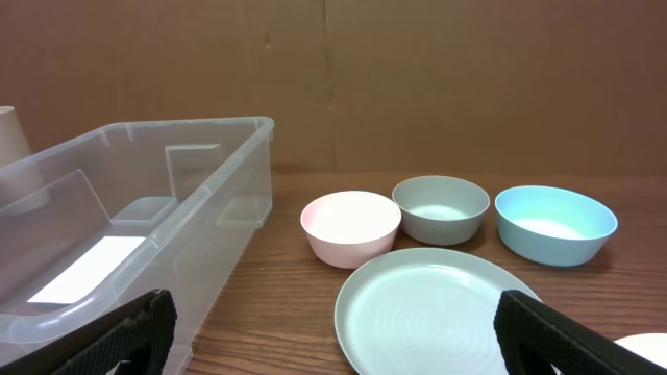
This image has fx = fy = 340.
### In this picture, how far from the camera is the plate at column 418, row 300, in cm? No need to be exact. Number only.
34

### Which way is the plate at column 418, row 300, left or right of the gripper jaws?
right

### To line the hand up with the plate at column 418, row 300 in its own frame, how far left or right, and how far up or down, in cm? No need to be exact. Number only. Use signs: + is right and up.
9, -17

